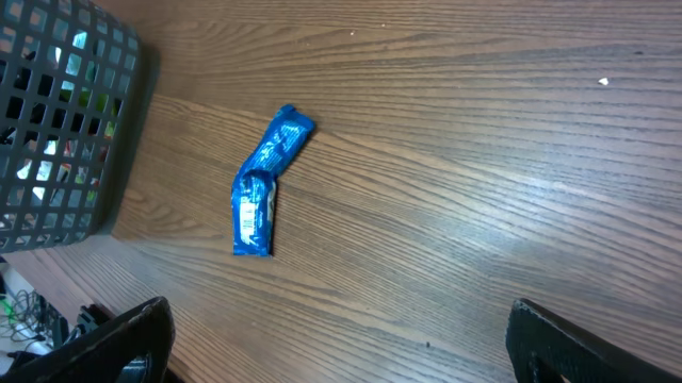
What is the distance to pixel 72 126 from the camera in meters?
0.47

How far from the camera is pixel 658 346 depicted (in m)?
0.24

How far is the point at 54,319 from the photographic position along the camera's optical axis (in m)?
2.27

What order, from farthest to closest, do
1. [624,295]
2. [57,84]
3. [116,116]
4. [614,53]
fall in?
[116,116], [57,84], [614,53], [624,295]

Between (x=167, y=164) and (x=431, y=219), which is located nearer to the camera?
(x=431, y=219)

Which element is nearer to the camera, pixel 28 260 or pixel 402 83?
pixel 402 83

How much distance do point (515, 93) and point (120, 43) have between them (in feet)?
1.72

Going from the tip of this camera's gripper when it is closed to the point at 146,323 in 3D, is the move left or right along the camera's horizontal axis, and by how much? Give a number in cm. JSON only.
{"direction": "left", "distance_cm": 4.6}

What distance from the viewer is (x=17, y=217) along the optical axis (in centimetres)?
44.7

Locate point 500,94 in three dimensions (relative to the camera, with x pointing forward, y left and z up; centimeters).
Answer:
(31.4, -14.8, 8.8)

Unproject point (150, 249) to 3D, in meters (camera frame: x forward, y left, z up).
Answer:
(0.525, 0.286, -0.091)

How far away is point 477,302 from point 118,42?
0.57 metres

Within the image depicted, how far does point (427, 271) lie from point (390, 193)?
0.09 metres

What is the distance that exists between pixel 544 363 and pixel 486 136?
268 millimetres

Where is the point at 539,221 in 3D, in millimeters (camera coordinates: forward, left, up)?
(288, -169, -27)

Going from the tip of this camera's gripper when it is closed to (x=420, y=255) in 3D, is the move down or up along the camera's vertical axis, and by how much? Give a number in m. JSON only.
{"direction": "down", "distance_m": 0.029}

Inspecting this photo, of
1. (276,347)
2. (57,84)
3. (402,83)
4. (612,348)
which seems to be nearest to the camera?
(612,348)

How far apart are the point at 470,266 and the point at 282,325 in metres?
0.22

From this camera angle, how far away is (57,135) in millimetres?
456

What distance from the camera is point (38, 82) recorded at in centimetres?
42.2

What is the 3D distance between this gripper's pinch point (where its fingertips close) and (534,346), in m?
0.05

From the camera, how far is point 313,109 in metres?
0.41

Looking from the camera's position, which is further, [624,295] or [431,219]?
[431,219]

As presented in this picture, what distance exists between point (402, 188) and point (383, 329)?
141 millimetres

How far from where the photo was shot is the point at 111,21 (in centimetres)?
48.4

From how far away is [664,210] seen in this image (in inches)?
9.90

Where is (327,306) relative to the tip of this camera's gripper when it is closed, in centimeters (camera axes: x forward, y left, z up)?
(27.8, 1.1, -9.2)
